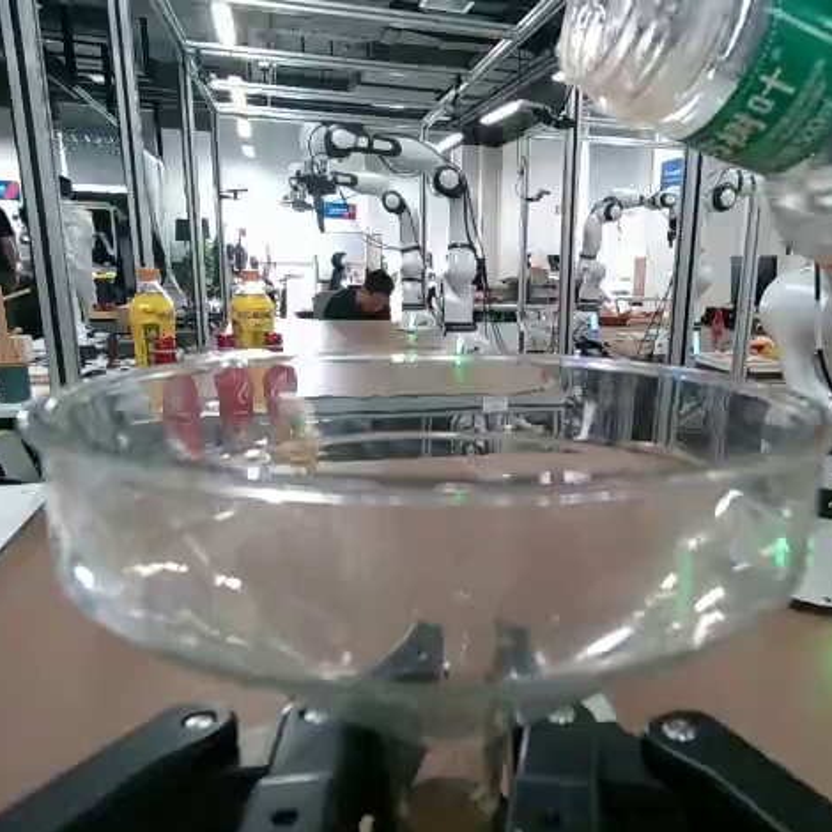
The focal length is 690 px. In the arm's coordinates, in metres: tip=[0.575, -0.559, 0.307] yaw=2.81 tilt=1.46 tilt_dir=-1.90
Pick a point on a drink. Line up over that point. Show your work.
Drink: pixel (769, 89)
Going straight down, the gripper lands: below the image
Offset right in the image ~ 0.106 m
Offset up in the image ~ 0.151 m
Image right, in the arm's axes = (cos(yaw), sin(yaw)) = (cos(2.81), sin(2.81)) = (-0.946, 0.326)
Image up, in the arm's axes = (-sin(yaw), cos(yaw)) = (-0.326, -0.946)
Move = offset right * image right + offset up * image up = 0.106 * (-0.946, 0.326) + 0.151 * (-0.326, -0.946) = (-0.150, -0.108) m
Target = tip + move = (0.575, -0.559) + (-0.150, -0.108) = (0.425, -0.667) m
Length of the move = sqrt((-0.150)**2 + (-0.108)**2) = 0.185 m
Already lined up (within 0.02 m)? 0.185 >= 0.02, so no
